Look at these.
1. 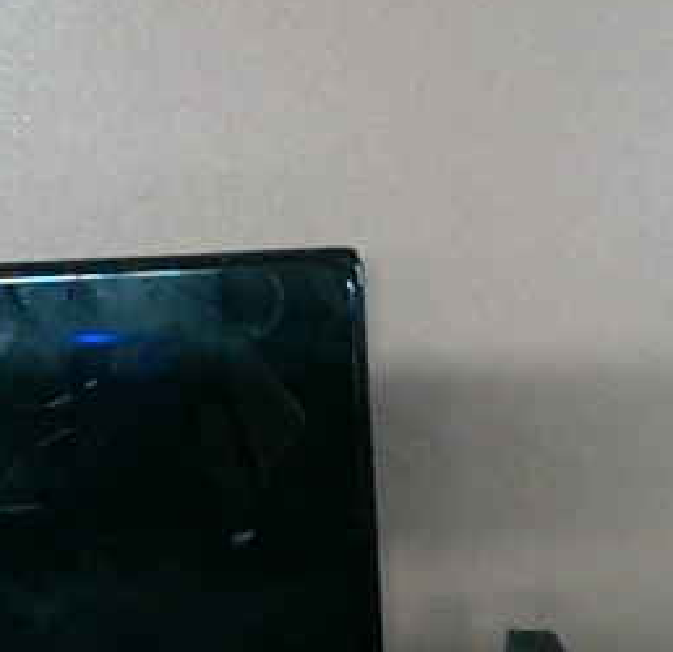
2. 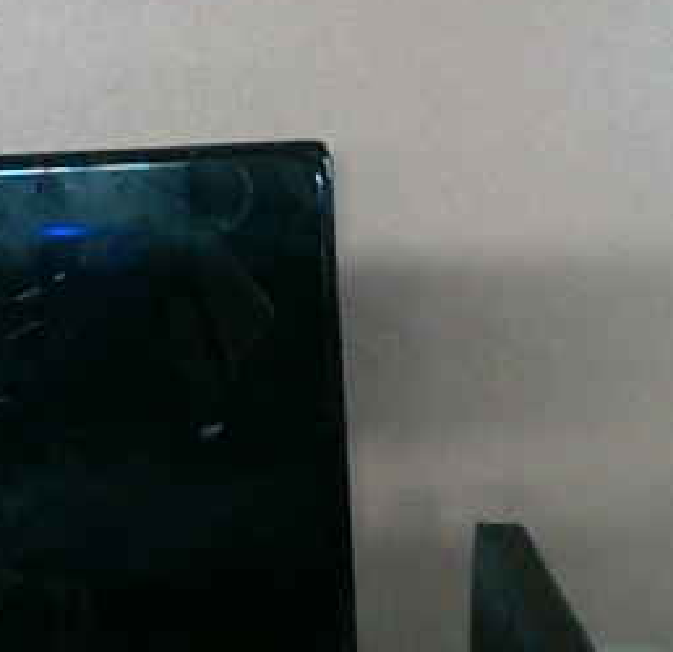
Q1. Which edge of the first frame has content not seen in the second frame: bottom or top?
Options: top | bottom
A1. top

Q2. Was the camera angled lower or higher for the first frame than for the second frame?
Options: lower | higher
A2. higher

